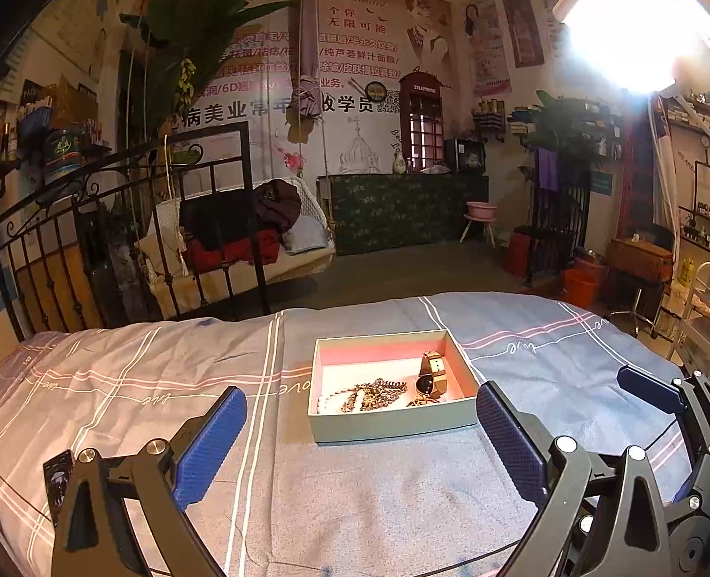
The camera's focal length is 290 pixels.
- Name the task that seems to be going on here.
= Sorting or picking up jewellery
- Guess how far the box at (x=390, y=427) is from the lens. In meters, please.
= 0.29
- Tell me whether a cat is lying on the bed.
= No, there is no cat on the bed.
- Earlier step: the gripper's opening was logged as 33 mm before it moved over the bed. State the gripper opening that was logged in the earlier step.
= 33 mm
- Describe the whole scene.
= Gripper jaws with blue pads reach over a bed with a blue-grey patterned sheet, where an open box holds a watch and some jewellery. Behind it are a black metal railing, a seat piled with cloth and cushions, and a dark green counter. The back wall has a large poster with Chinese writing, and a bright light shines at the upper right.
